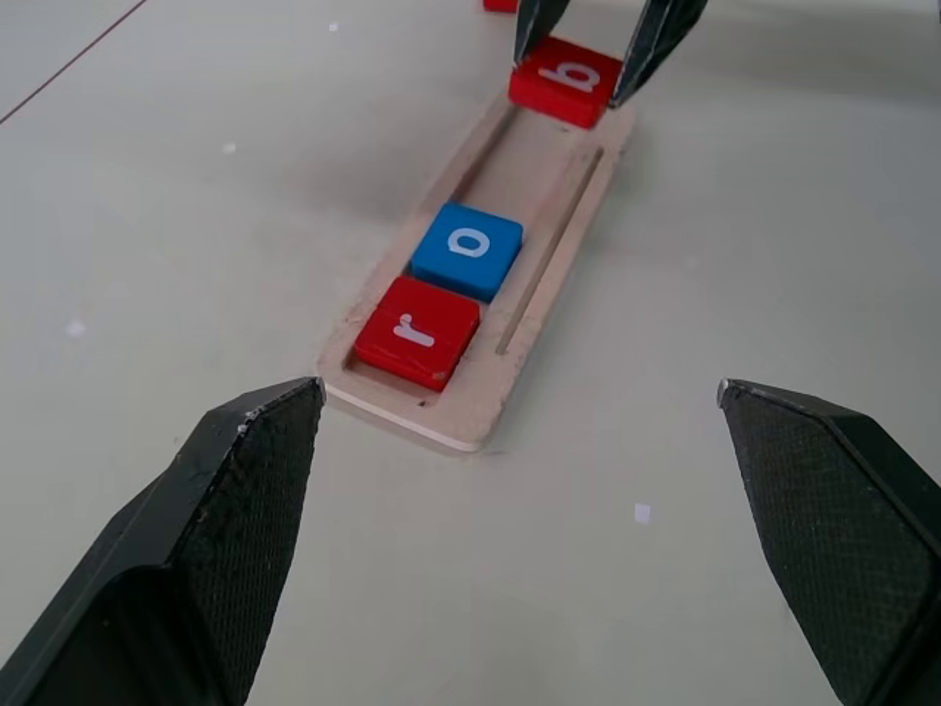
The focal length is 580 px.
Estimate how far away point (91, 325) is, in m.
0.19
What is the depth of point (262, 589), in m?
0.07
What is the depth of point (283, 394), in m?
0.09
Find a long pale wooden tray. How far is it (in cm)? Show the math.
Location: (527, 168)
Edges: (408, 220), (557, 294)
Apparent size = √((557 - 408)² + (294 - 220)²) = 166 px
Real size ≈ 6.0 cm
Depth = focal length × real size / apparent size = 580 × 6.0 / 166 = 21.0 cm
